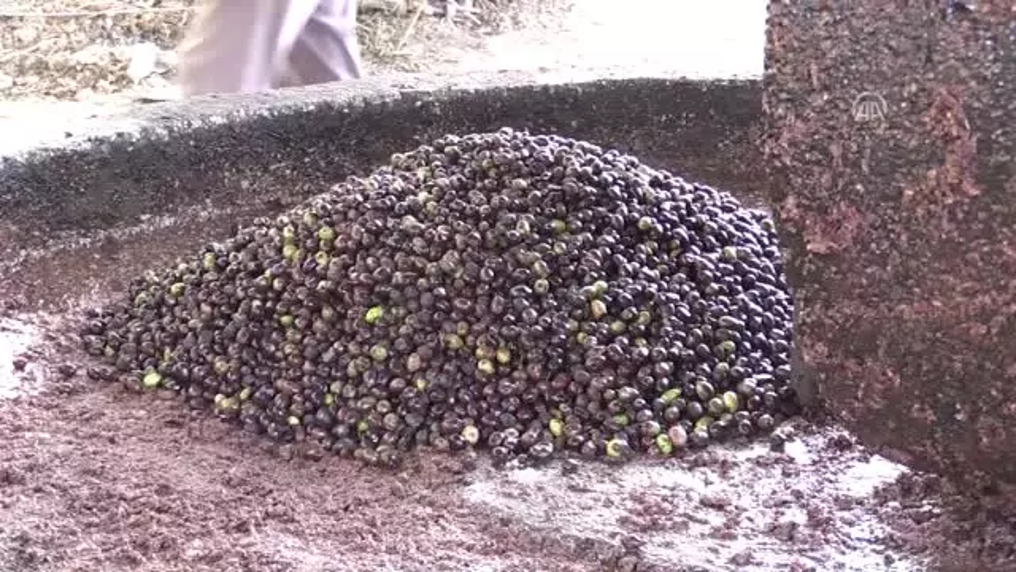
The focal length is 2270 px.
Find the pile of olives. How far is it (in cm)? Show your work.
Pixel: (477, 313)
Edge pixels: (89, 326), (788, 301)
Apparent size = √((788 − 89)² + (326 − 301)²) = 699 px
True size ≈ 75.0 cm
Distance = focal length × true size ÷ apparent size = 2270 × 75.0 ÷ 699 = 243.6 cm
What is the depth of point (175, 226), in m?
2.877
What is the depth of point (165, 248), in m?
2.867
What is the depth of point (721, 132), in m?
3.046
